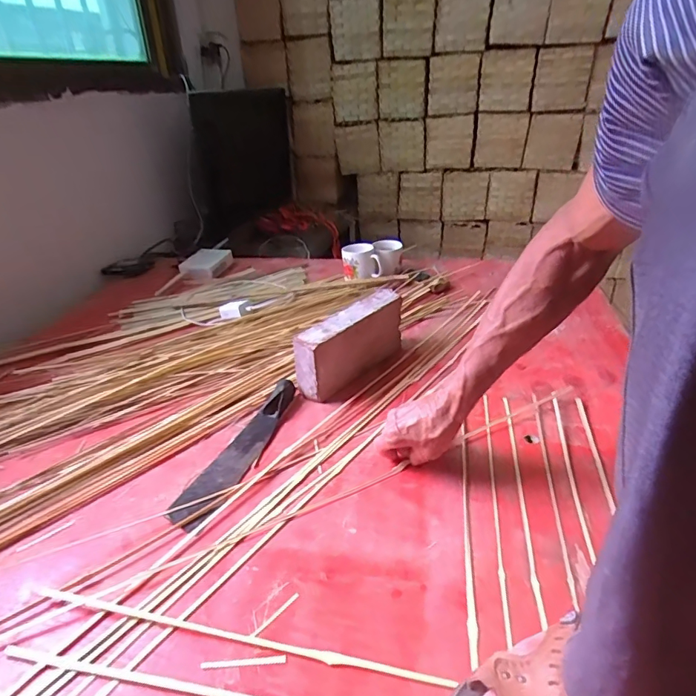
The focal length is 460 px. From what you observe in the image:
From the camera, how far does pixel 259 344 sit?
2.816 ft

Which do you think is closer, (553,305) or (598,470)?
(553,305)

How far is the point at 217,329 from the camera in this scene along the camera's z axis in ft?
3.094

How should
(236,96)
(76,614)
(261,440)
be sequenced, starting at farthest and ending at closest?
1. (236,96)
2. (261,440)
3. (76,614)

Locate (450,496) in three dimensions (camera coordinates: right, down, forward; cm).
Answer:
(13.0, 18.7, 57.7)

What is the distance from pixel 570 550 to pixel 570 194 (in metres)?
1.648

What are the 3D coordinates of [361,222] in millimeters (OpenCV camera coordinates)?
(57, -522, 1904)

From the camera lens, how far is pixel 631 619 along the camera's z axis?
0.241 metres

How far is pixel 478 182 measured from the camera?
6.004 ft

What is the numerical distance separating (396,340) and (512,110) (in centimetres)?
133.0

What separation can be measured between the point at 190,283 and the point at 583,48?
60.80 inches

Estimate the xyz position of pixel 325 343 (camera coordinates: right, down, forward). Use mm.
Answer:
(-35, -6, 699)

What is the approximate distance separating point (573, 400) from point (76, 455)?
744 millimetres

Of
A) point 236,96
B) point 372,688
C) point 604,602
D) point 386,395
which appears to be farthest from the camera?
point 236,96

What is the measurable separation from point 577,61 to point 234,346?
160.0cm

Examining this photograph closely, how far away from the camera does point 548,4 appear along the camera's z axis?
5.023ft

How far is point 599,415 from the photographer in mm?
687

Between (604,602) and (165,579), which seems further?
(165,579)

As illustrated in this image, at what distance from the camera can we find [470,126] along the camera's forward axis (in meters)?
1.760

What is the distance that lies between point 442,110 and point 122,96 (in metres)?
1.113

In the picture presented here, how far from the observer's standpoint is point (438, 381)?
786mm

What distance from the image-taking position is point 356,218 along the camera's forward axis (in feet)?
6.151

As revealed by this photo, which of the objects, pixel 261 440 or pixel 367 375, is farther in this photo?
pixel 367 375
